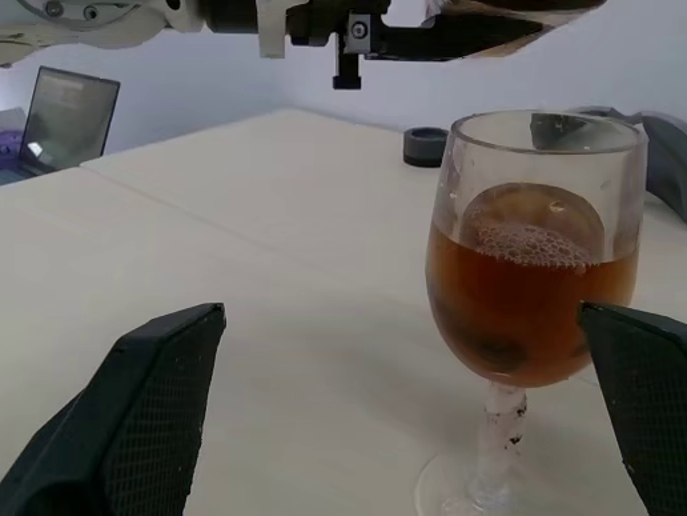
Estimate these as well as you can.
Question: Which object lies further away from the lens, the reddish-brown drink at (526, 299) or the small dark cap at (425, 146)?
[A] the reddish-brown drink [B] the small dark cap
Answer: [B]

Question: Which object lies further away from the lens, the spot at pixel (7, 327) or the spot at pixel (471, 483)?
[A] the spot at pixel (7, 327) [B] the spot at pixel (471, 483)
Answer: [A]

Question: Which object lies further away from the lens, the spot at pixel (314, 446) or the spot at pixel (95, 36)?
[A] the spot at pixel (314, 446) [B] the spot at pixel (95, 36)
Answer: [A]

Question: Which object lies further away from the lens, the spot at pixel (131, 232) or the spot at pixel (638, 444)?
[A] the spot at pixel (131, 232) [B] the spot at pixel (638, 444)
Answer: [A]

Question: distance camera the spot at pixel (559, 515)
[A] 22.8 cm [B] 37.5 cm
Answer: [A]

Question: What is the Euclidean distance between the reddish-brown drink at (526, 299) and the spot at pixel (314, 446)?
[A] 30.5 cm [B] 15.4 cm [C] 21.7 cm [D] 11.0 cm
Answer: [B]

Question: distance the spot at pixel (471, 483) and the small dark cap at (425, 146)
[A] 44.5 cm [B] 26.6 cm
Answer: [A]

